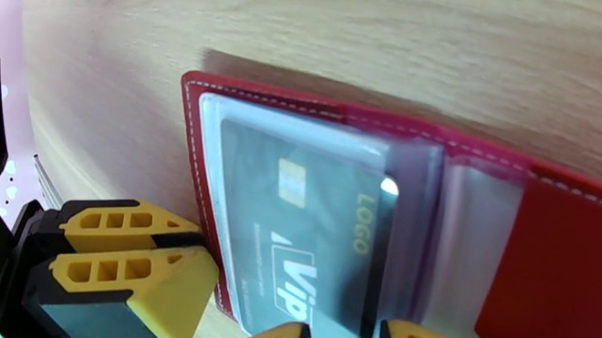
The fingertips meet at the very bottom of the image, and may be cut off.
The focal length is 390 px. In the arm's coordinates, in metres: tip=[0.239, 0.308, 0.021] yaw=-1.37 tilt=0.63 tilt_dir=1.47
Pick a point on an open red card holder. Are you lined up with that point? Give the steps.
Open red card holder: at (601, 270)
Where the gripper would land, going straight down: (358, 330)
Gap right in the image ≈ 0.053 m
Gap up in the image ≈ 0.033 m
Image right, in the arm's axes = (cos(yaw), sin(yaw)) = (cos(-1.37), sin(-1.37)) = (0.199, -0.980)
Image up, in the arm's axes = (-sin(yaw), cos(yaw)) = (0.980, 0.199)
Move = gap right × image right + gap up × image up = 0.053 × (0.199, -0.980) + 0.033 × (0.980, 0.199) = (0.043, -0.045) m
Goal = tip + move = (0.239, 0.308) + (0.043, -0.045) = (0.282, 0.263) m
Length of the move = √(0.043² + (-0.045)²) = 0.062 m
Lined up (within 0.02 m)? 0.062 ≥ 0.02, so no
